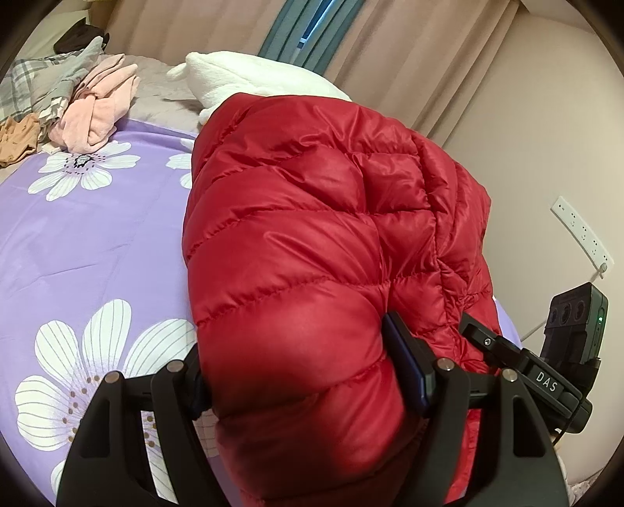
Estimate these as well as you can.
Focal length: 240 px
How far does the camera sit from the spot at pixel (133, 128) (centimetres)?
40.7 centimetres
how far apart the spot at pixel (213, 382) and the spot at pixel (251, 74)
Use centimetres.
60.0 centimetres
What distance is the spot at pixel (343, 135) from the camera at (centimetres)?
11.1 centimetres
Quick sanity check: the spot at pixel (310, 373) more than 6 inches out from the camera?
no
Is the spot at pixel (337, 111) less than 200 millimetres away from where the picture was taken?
yes
